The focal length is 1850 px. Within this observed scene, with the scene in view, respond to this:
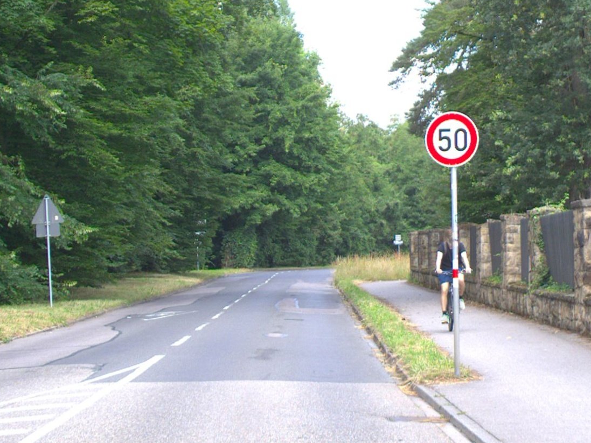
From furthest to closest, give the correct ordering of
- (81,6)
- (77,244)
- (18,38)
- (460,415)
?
(81,6) → (18,38) → (77,244) → (460,415)

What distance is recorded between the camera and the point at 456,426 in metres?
15.1

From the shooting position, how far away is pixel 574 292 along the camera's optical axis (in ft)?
99.4

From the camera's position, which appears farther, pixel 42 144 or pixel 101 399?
pixel 42 144

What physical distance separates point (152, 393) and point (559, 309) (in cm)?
1544

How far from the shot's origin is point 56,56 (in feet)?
180

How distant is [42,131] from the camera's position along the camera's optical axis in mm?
51395

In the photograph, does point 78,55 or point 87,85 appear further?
point 78,55

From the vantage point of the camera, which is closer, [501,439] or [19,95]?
[501,439]

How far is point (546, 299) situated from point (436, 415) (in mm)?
18187

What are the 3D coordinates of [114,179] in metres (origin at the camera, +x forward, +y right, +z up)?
(54.74, -5.37, 1.23)

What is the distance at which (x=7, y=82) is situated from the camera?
4857 centimetres

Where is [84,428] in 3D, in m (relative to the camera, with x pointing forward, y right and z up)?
(14.69, -1.68, -1.64)

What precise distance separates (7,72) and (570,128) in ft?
53.5

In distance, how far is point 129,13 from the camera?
204 ft

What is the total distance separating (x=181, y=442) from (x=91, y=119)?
38832mm

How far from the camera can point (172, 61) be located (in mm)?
56514

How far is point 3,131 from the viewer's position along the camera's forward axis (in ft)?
168

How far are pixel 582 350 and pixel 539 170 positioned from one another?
22.5 meters

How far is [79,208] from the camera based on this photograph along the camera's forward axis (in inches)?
2104

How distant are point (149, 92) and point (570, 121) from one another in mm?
20408

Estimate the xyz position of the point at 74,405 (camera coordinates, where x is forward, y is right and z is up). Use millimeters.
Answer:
(17172, -2055, -1702)

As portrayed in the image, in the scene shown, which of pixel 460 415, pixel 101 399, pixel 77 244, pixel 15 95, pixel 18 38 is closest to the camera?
pixel 460 415
